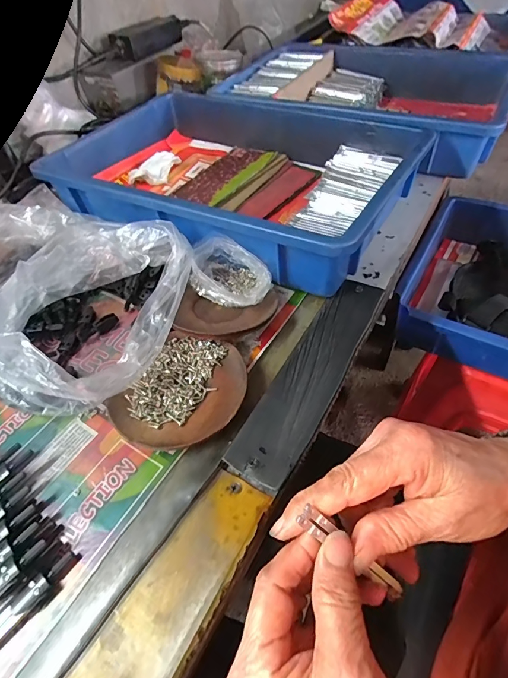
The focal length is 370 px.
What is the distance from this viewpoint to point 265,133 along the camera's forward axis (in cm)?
58.4

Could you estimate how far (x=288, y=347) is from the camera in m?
0.352

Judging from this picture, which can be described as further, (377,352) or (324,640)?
(377,352)

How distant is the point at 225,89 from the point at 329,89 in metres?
0.191

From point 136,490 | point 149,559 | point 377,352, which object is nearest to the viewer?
point 149,559

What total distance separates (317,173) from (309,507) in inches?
19.31

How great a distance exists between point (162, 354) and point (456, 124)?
449 mm

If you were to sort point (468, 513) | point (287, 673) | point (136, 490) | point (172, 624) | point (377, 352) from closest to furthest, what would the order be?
point (287, 673) < point (468, 513) < point (172, 624) < point (136, 490) < point (377, 352)

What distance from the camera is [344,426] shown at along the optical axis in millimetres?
986

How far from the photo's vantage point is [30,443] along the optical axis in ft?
1.005

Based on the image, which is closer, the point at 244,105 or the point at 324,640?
the point at 324,640

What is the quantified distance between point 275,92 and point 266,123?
73mm

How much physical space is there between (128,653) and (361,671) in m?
0.140

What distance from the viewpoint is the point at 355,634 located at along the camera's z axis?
6.33 inches

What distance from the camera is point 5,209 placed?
41.2 centimetres

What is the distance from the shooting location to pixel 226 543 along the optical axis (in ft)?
0.818

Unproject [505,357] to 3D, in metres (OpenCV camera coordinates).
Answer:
(0.286, 0.021, 0.424)

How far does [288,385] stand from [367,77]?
0.677 metres

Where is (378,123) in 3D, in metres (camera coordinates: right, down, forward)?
(0.163, -0.283, 0.490)

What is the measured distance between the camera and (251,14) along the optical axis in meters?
0.870

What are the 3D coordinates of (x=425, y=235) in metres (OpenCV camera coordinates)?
(0.244, -0.147, 0.531)

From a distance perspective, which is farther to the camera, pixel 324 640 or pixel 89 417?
pixel 89 417

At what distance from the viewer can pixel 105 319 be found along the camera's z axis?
378 millimetres
